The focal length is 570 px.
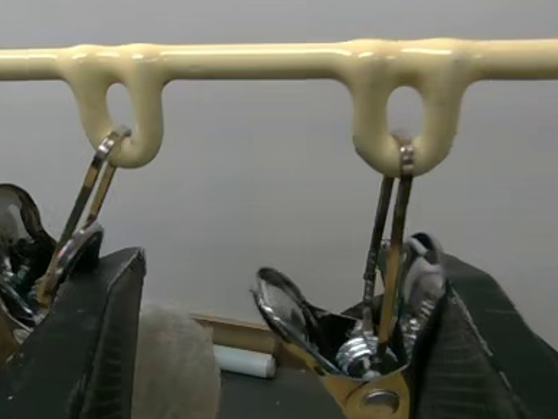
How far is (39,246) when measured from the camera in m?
0.101

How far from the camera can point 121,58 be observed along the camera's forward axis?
9.0 centimetres

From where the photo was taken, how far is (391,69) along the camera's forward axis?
0.085m

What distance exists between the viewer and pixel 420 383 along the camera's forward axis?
0.089 metres

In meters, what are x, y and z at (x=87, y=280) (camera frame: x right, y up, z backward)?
(-0.029, -0.011, -0.081)

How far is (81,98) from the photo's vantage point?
94 mm

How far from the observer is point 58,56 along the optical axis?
91 millimetres

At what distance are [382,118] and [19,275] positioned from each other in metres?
0.069

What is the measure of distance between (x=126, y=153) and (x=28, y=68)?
2.3 cm

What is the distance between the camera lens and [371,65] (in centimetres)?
8.4

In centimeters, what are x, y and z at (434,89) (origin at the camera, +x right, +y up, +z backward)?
(2.3, 1.8, -8.8)

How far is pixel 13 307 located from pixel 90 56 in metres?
0.047

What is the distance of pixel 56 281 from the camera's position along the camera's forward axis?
8.7cm

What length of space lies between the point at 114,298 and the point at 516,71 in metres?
0.069

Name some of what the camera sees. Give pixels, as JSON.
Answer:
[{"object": "dangling clip", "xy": [374, 393]}]
